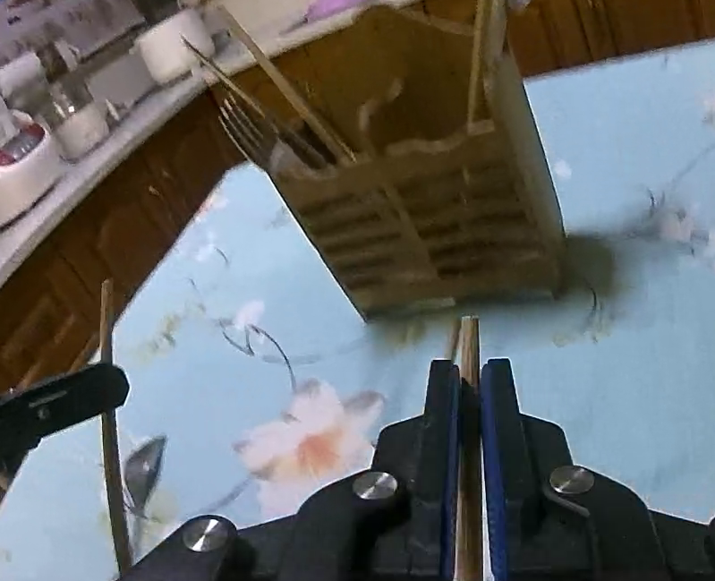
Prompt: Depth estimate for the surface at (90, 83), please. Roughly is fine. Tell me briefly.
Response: Maybe 167 cm.

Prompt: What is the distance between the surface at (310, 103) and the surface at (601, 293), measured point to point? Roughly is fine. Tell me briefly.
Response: Looks like 22 cm.

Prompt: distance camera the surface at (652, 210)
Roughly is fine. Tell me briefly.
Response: Depth: 32 cm.

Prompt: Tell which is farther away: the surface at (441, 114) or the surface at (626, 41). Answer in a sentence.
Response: The surface at (626, 41) is further.

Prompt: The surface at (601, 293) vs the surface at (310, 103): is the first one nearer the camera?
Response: yes

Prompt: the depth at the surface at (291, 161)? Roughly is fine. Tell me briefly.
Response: Close to 33 cm.

